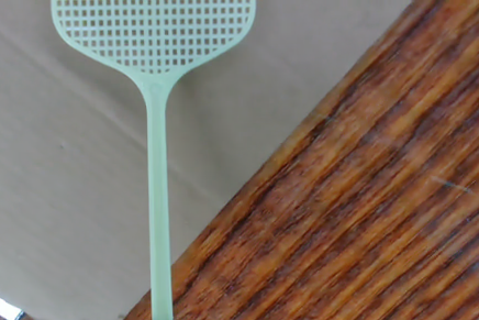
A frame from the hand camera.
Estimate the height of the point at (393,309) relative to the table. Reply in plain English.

Relative to the table, the height of the point at (393,309) is 0.0 centimeters.

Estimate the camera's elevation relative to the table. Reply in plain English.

The lens's height over the table is 29.1 centimeters.

